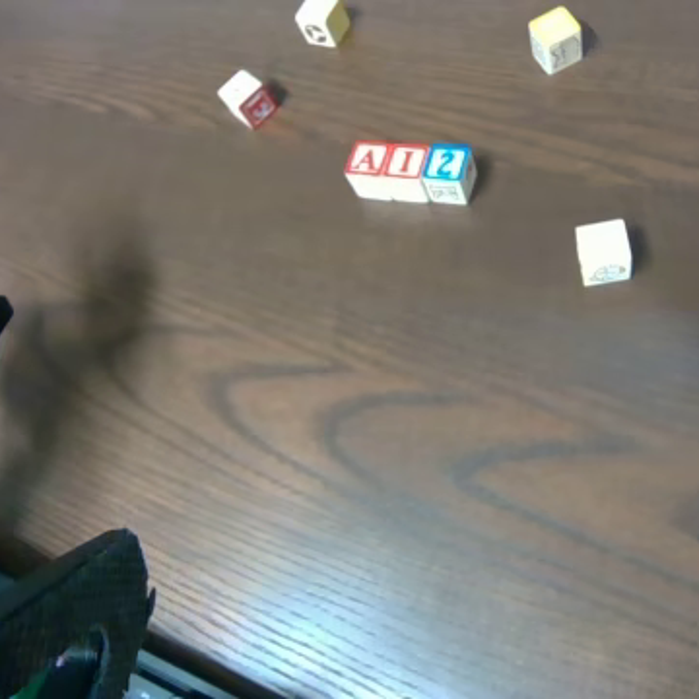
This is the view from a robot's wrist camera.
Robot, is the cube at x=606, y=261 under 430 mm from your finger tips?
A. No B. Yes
B
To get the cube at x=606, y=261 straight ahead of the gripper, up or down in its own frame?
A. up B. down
B
